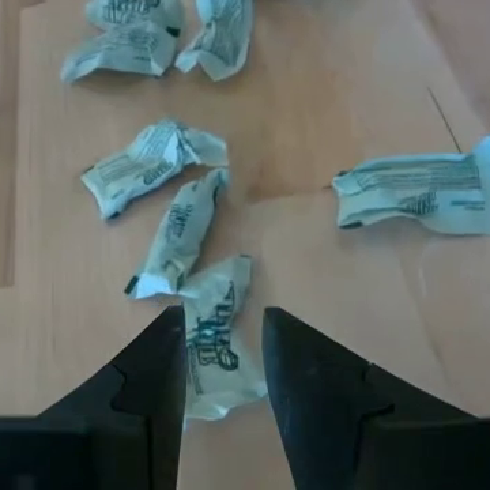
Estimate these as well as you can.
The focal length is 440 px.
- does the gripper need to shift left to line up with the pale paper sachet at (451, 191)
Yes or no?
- No
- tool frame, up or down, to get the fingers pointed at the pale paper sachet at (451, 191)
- Up
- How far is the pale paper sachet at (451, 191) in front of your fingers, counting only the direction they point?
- Approx. 0.039 meters
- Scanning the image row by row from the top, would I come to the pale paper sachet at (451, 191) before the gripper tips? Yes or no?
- Yes
